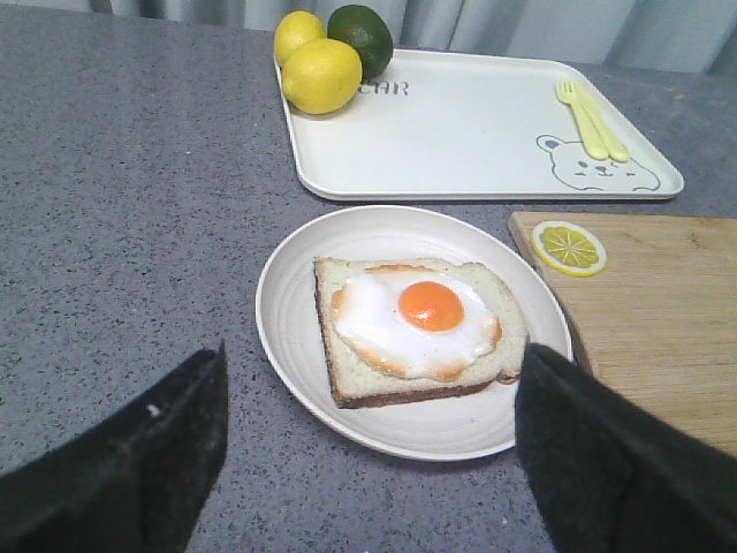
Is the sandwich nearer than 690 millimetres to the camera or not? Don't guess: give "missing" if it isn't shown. yep
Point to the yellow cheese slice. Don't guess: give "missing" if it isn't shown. missing
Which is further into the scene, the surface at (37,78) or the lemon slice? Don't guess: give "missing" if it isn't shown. surface at (37,78)
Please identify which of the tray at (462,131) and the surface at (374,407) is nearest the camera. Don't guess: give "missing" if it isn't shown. surface at (374,407)
